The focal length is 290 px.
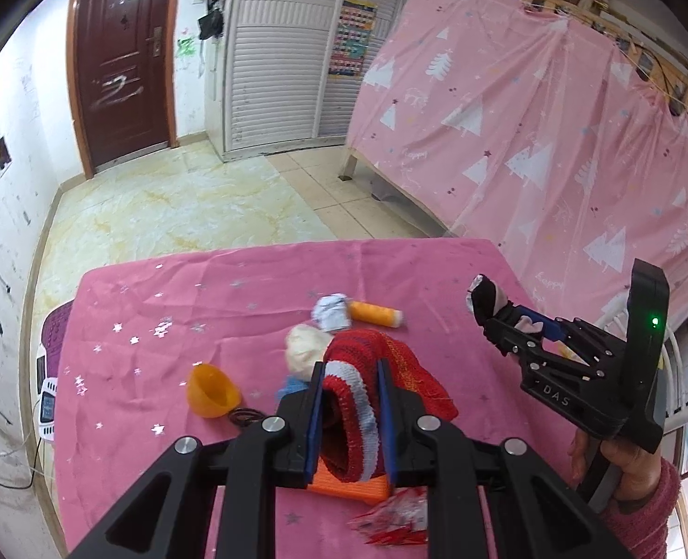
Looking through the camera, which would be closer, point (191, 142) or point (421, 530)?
point (421, 530)

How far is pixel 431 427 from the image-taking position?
0.072 meters

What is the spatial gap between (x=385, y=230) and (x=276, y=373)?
147.4 cm

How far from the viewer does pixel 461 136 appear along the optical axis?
3.804ft

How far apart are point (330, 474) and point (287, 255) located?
0.226 m

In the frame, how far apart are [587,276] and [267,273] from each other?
4.072 ft

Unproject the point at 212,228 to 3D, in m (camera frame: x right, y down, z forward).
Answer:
(-0.697, -0.277, 1.399)

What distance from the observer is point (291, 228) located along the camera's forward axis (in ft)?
4.888

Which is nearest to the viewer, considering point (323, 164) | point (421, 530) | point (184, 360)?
point (421, 530)

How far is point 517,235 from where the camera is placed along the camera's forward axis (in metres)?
1.062

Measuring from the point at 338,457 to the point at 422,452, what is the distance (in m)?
0.043

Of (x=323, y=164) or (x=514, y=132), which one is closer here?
(x=514, y=132)

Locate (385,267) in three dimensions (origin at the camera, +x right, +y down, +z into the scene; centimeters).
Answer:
(4.8, -1.4, 32.9)

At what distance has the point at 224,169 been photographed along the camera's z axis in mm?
1804

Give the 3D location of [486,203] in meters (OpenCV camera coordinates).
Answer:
(0.645, -0.358, 1.163)

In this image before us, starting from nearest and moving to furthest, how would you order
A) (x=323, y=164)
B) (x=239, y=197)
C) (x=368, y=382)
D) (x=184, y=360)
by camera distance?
(x=368, y=382), (x=184, y=360), (x=239, y=197), (x=323, y=164)

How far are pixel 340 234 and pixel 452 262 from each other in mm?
1198

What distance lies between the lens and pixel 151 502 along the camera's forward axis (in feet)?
0.135

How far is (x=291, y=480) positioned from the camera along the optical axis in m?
0.061

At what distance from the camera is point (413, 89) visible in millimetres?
1235

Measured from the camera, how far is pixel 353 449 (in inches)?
3.52

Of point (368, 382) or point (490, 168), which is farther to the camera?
point (490, 168)

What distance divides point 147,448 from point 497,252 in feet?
1.628
